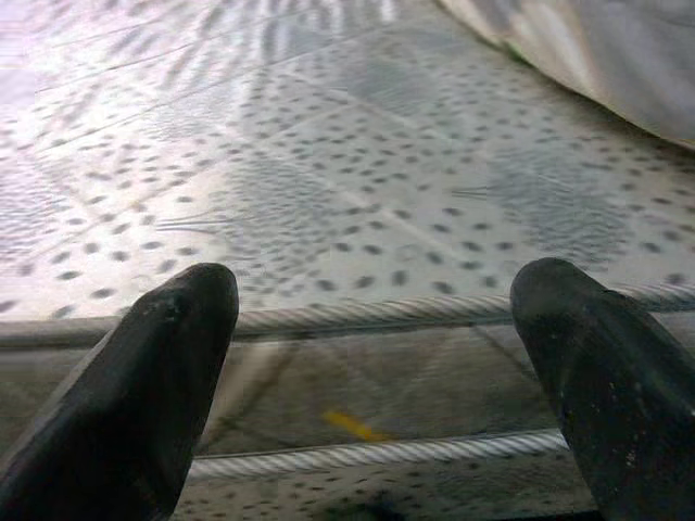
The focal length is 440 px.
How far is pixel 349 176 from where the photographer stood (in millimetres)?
254

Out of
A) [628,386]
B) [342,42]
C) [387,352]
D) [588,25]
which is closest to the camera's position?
[628,386]

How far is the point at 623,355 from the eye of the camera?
64 millimetres

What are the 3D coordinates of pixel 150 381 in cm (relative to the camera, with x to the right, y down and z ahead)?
(-2.9, 1.7, 6.3)

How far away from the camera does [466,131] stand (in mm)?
301

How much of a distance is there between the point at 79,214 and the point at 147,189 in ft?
0.118

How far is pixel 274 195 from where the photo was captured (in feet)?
0.788

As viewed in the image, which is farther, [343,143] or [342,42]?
[342,42]

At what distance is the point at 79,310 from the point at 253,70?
260 millimetres

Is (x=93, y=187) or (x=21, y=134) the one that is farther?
(x=21, y=134)

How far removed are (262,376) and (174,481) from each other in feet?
0.361

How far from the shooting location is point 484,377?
7.42 inches

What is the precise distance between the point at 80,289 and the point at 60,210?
68 millimetres

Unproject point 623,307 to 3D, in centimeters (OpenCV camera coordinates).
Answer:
(4.4, 0.8, 7.2)

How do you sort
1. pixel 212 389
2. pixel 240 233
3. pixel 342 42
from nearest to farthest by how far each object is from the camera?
pixel 212 389 → pixel 240 233 → pixel 342 42

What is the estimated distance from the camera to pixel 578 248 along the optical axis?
21.3 cm

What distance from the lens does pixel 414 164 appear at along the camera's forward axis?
265mm

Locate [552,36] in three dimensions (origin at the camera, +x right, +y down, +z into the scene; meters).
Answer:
(0.128, -0.143, 0.279)

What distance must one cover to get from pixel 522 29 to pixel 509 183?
14.1cm

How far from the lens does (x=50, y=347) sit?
177 mm

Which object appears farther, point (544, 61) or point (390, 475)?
point (544, 61)

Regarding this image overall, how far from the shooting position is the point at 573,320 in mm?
76

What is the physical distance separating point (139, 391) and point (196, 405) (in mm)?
21
